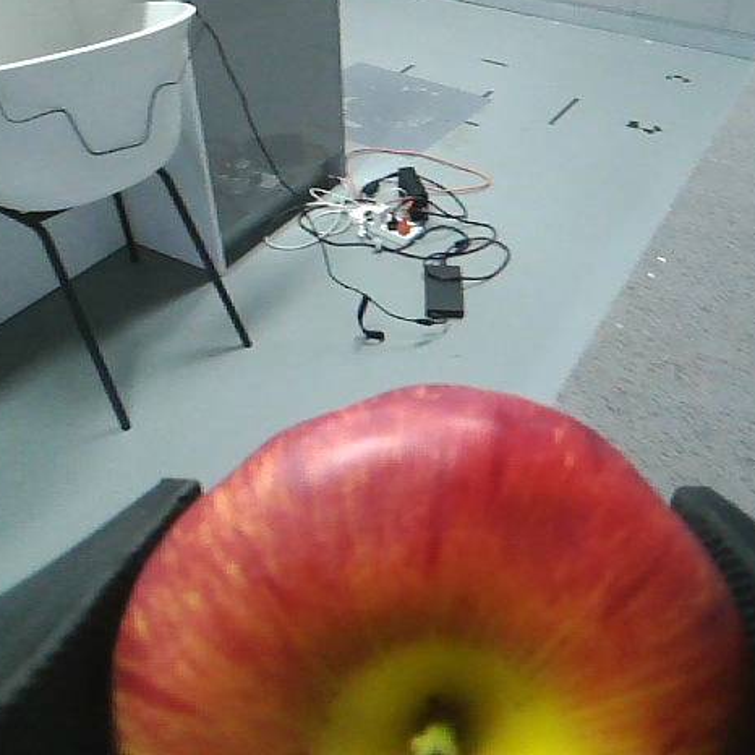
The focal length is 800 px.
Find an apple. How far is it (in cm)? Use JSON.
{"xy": [436, 569], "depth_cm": 8.5}
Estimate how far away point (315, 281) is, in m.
2.158
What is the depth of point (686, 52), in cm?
354.2
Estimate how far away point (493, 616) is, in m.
0.085
